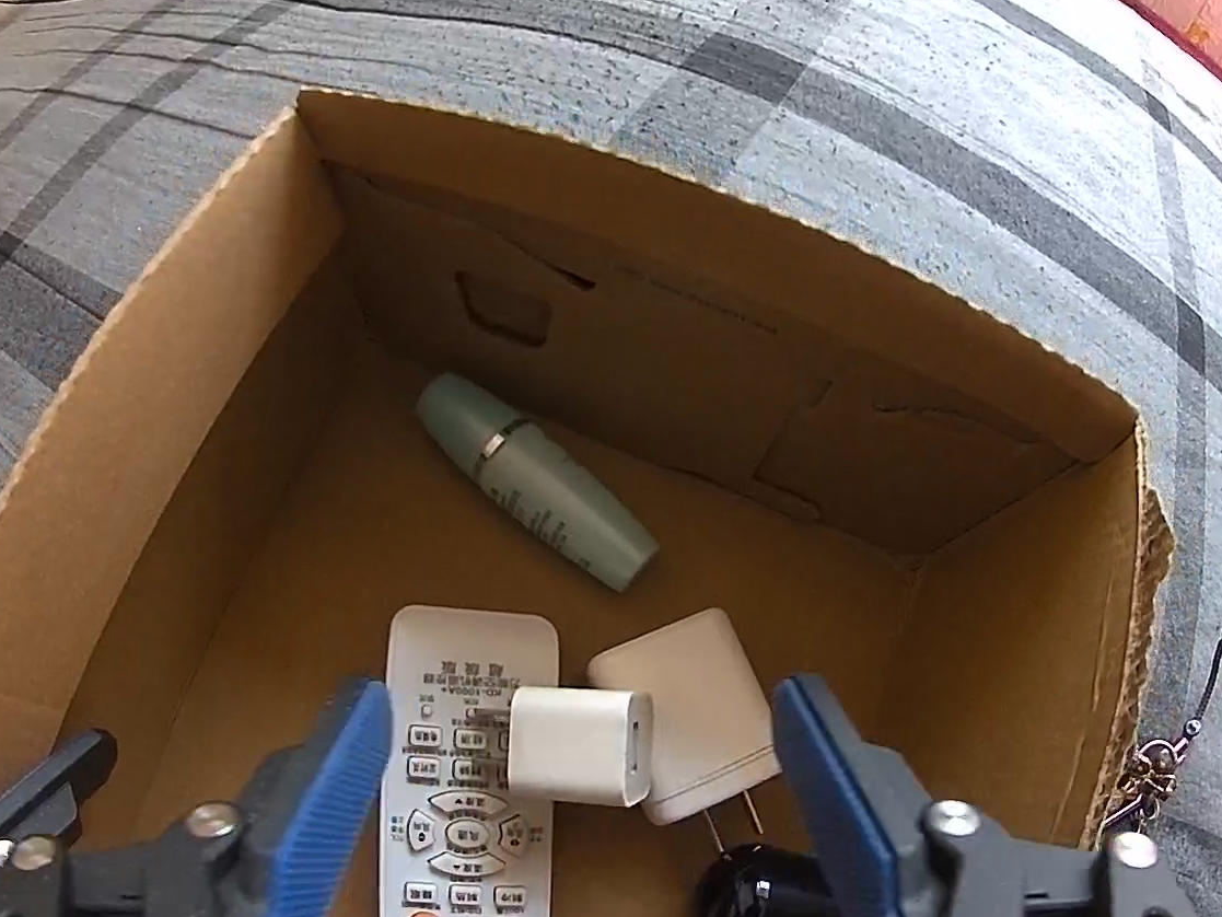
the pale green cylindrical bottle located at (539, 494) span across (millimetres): 26
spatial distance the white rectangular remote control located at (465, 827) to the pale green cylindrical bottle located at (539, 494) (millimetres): 97
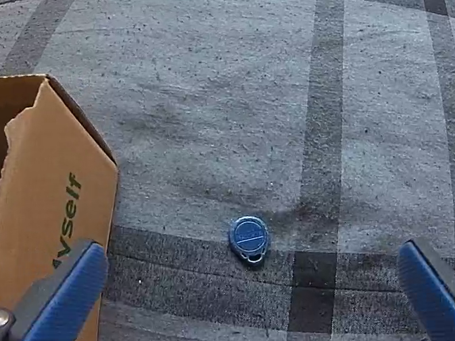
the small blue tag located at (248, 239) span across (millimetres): 28
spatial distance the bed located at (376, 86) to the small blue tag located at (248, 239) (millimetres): 161
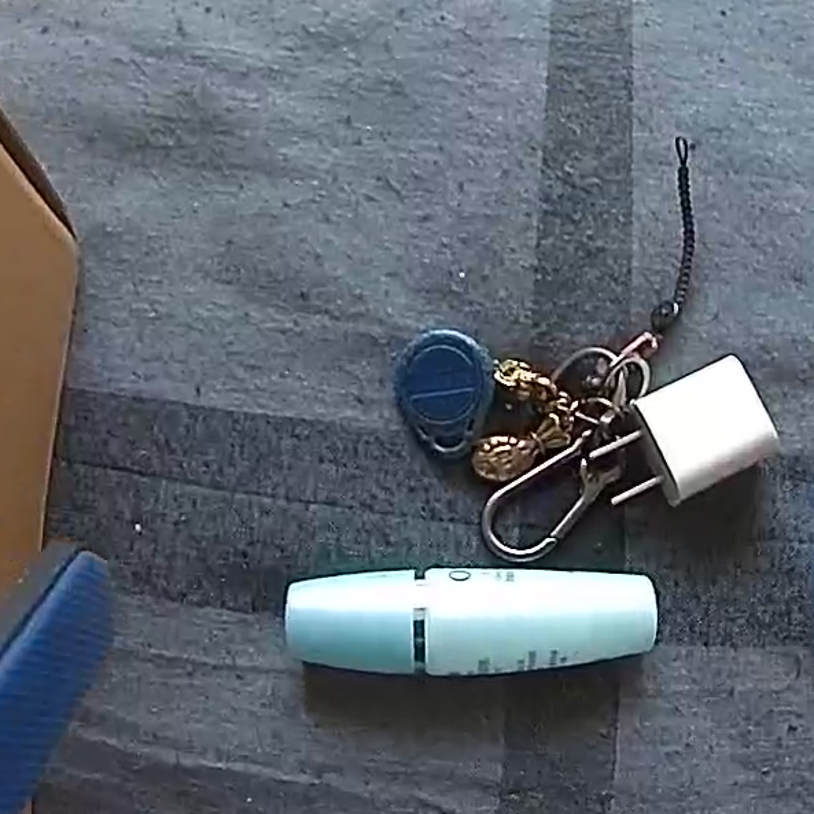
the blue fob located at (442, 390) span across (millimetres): 27
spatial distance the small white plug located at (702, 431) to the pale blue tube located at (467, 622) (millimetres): 73
